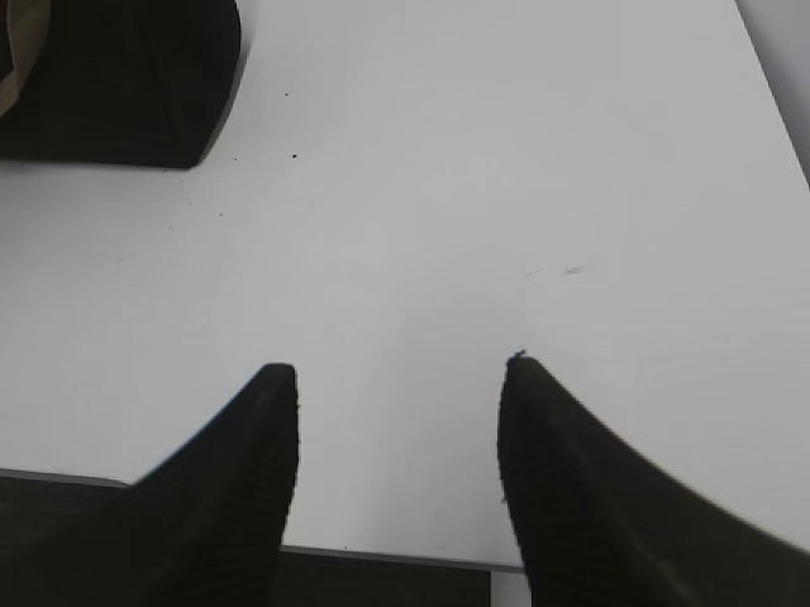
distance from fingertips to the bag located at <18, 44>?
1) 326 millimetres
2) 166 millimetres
1
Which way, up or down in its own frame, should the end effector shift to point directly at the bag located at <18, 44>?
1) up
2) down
1
